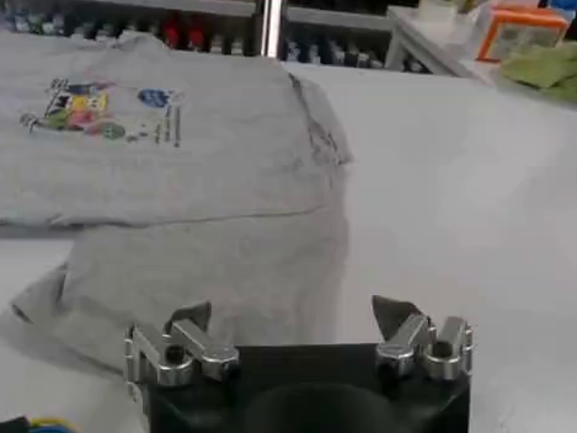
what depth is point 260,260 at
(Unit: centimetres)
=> 29.0
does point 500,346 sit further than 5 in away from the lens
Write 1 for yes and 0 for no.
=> 1
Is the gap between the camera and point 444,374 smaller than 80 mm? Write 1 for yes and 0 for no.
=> 0
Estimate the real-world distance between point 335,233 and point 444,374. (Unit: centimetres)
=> 20.1
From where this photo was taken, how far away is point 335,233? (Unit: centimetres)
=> 32.6
